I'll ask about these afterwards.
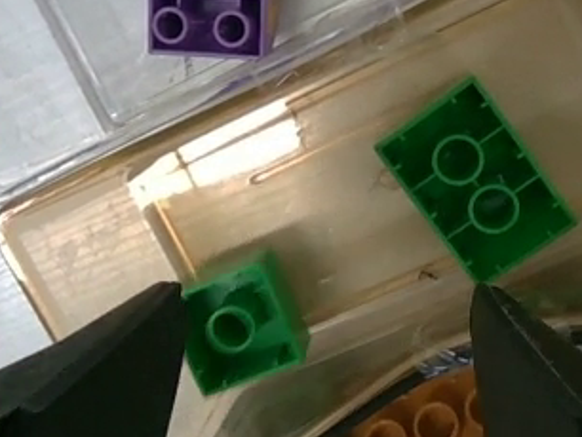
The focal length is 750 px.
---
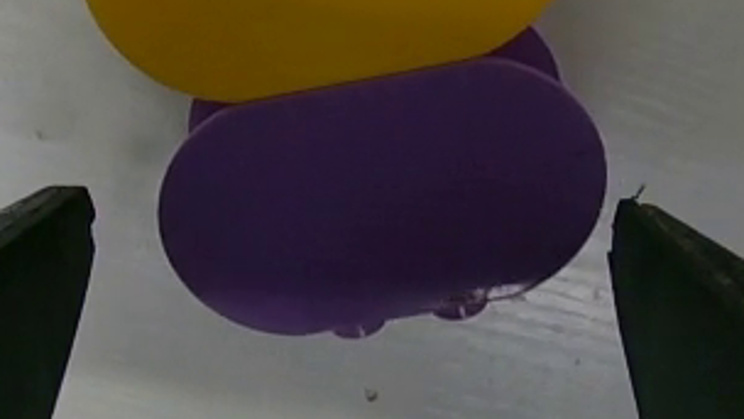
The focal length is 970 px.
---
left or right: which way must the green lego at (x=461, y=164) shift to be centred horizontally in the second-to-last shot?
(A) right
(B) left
(B) left
